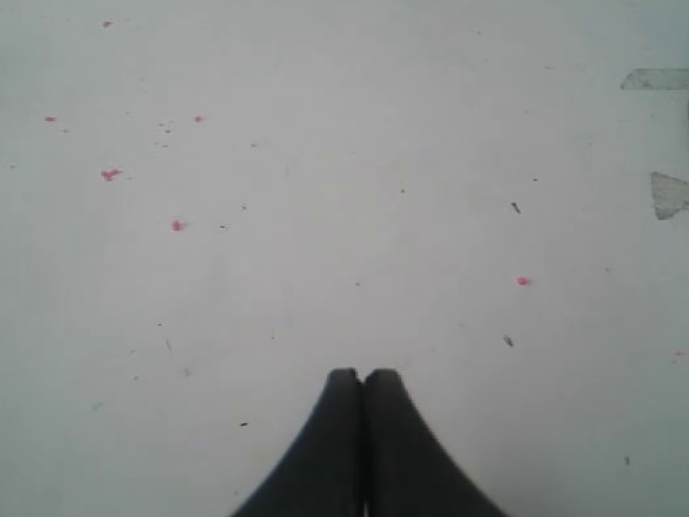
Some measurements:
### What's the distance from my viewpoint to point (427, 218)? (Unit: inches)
The camera is 12 inches from point (427, 218).

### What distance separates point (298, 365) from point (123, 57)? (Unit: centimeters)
Straight line: 28 centimeters.

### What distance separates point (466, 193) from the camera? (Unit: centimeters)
32 centimeters or so.

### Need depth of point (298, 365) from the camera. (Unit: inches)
It's about 11 inches away.

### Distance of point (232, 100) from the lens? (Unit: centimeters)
Maybe 39 centimeters.

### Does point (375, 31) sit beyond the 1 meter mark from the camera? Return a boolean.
false

